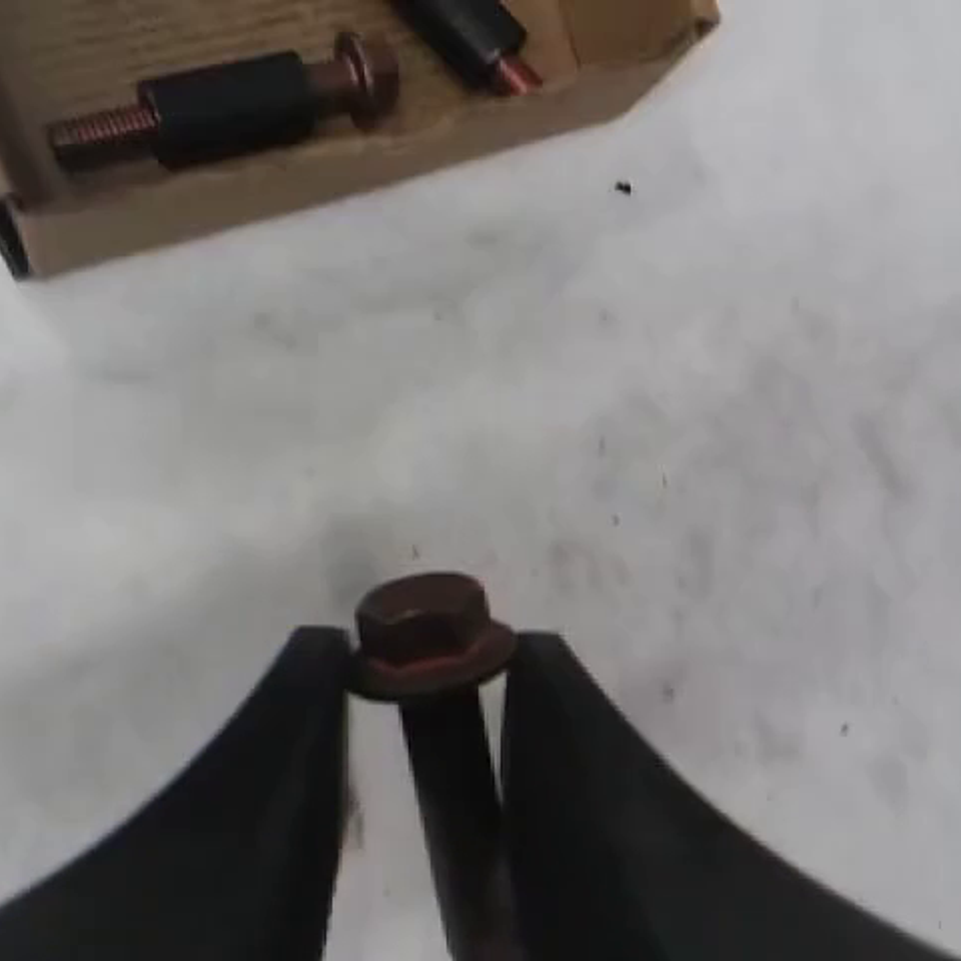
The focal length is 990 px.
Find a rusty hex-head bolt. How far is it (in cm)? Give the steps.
Pixel: (429, 639)
Edges: (361, 647), (495, 622)
Apparent size = sqrt((495 - 361)**2 + (647 - 622)**2) = 136 px
True size ~ 1.5 cm
Distance from the camera = focal length * true size / apparent size = 990 * 1.5 / 136 = 10.9 cm
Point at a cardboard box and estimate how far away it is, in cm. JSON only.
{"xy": [17, 65], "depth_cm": 20.7}
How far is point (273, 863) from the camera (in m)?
0.069
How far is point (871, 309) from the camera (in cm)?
25.4
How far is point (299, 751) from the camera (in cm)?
8.6
